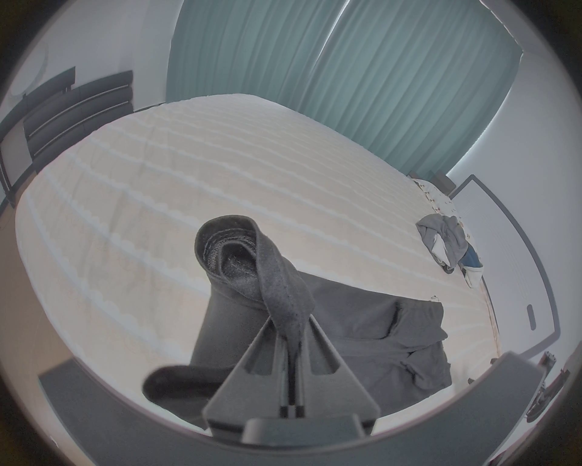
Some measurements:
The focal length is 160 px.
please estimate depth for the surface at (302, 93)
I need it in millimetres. 1110 millimetres
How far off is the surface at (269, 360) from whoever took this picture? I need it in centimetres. 5.4 centimetres
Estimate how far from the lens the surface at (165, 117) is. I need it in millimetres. 356 millimetres
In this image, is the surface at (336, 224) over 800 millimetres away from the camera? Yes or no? No
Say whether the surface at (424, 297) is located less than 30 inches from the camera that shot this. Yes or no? Yes
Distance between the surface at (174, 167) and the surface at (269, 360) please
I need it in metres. 0.347 metres
